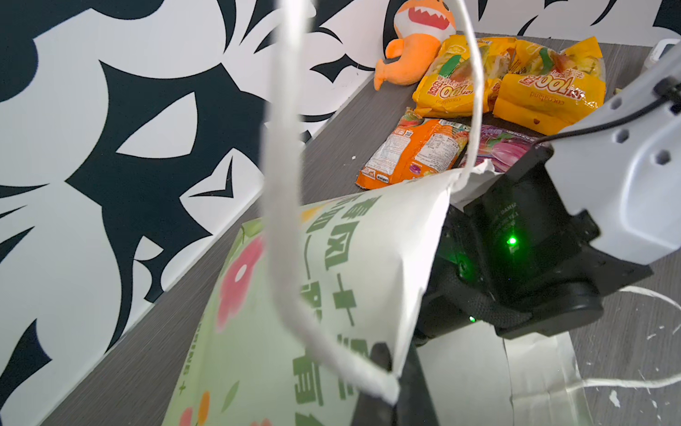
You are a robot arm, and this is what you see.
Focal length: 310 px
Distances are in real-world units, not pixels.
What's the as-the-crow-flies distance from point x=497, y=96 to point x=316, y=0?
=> Best guess: 36.0 cm.
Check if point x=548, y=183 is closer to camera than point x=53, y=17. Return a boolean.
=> true
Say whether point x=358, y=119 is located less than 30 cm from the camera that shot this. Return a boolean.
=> false
